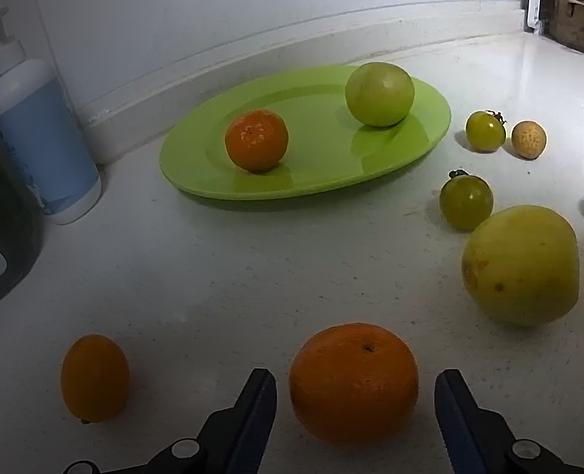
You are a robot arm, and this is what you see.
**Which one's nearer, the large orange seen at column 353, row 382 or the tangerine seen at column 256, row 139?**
The large orange

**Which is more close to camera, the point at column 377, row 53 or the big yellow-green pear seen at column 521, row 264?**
The big yellow-green pear seen at column 521, row 264

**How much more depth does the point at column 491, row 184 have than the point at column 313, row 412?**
Approximately 4.3 inches

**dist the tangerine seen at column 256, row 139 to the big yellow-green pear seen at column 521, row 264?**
Approximately 6.7 inches

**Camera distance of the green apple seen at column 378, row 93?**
Approximately 9.6 inches

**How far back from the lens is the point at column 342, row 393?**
Approximately 3.9 inches

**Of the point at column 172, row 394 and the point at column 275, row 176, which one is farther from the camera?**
The point at column 275, row 176

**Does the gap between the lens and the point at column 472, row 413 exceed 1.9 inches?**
Yep

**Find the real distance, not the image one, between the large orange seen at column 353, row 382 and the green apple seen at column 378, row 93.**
Approximately 8.1 inches

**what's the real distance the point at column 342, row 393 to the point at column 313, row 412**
Approximately 0.4 inches

